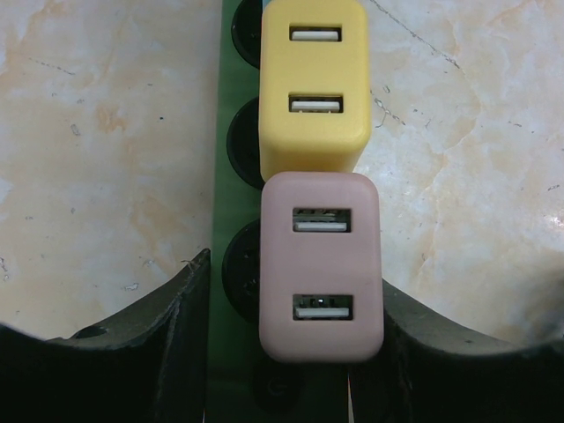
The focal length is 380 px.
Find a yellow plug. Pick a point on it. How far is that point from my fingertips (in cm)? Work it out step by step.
Where the fingertips would meet: pixel (279, 261), depth ≈ 14.9 cm
Yellow plug: pixel (315, 119), depth ≈ 8.5 cm
Forward = object depth - fingertip depth = 8.5 - 14.9 = -6.4 cm
Right of the fingertips ≈ 0.8 cm
Down from the fingertips ≈ -4.0 cm
Straight-line distance = √(forward² + right² + down²) = √((-6.4)² + 0.8² + (-4.0)²) = 7.6 cm
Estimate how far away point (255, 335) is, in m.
0.117
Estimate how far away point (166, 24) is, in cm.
17.2
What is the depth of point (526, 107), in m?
0.174
